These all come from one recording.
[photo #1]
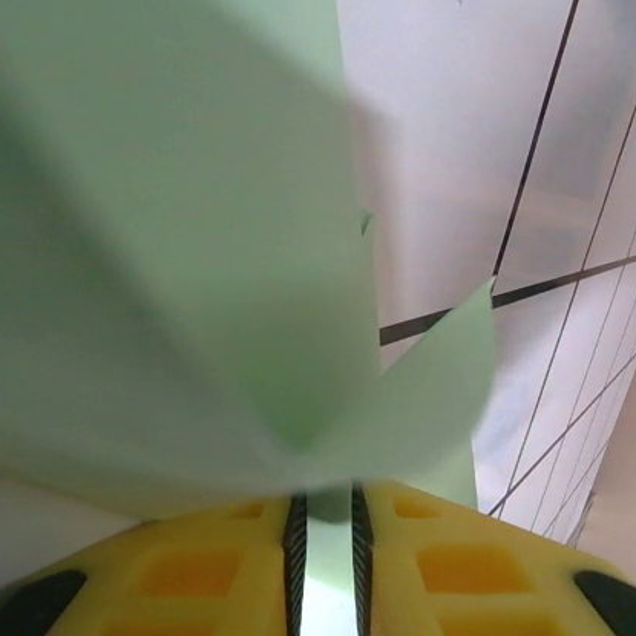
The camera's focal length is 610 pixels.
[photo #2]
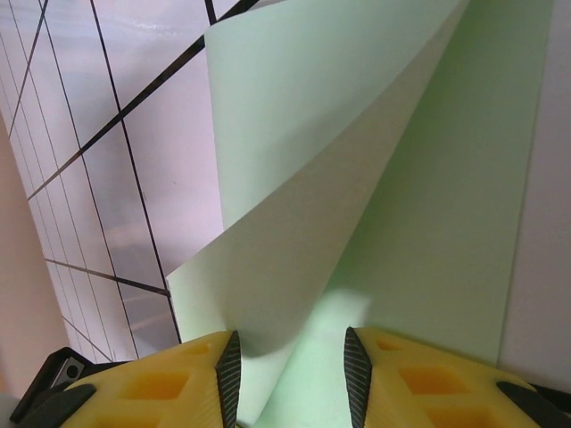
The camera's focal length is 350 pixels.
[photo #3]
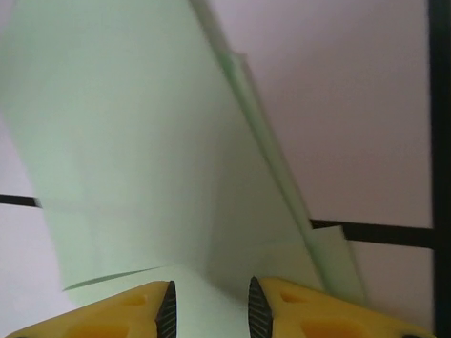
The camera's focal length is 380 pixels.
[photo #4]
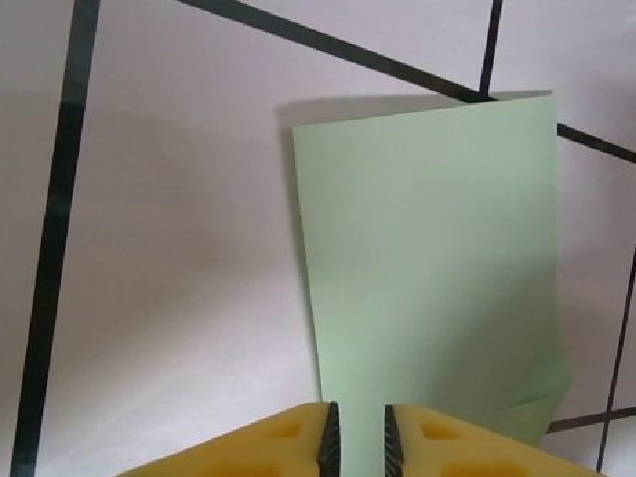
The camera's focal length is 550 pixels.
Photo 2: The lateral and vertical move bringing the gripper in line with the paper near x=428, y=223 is 2.8 centimeters to the right and 3.8 centimeters up.
